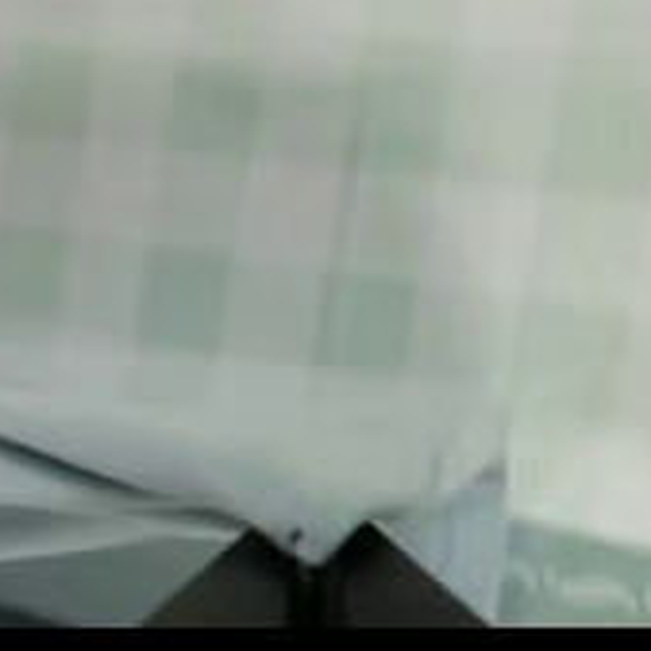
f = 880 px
How far does pixel <78, 364> sit from pixel <267, 221>?
[A] 0.03m
[B] 0.06m
[C] 0.10m

[C]

camera to pixel <383, 271> distance pls
[A] 0.53m
[B] 0.35m
[C] 0.23m
[D] 0.79m

[B]

Pixel <256, 271> — depth?
[A] 0.18m
[B] 0.36m
[C] 1.44m
[D] 0.72m

[B]

is pixel <105, 213> closer than 0.7m to the camera
[A] No
[B] Yes

[B]

Checking: how far is pixel <271, 113> from my camera right now?
[A] 0.18m
[B] 0.05m
[C] 0.09m
[D] 0.37m

[D]

Could you work out the distance between pixel <602, 487> and pixel <256, 271>?
[A] 0.08m
[B] 0.04m
[C] 0.16m
[D] 0.02m

[C]

Distance of pixel <602, 487> from the lens?
[A] 0.71m
[B] 0.33m

[B]

